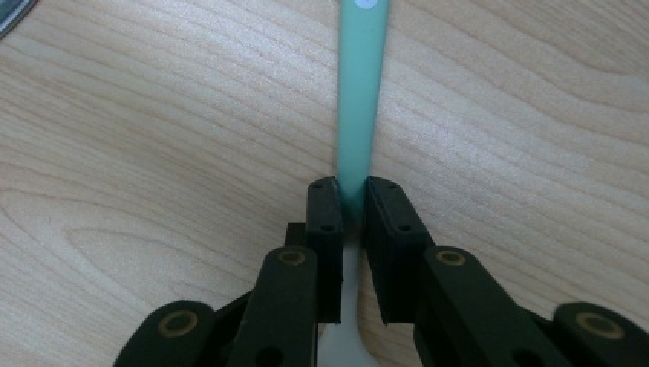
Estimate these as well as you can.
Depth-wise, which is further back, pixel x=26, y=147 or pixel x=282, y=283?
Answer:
Pixel x=26, y=147.
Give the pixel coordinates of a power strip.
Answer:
I'd need a view that shows the power strip, and this one doesn't.
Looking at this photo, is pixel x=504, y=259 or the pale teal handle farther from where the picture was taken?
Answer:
Pixel x=504, y=259.
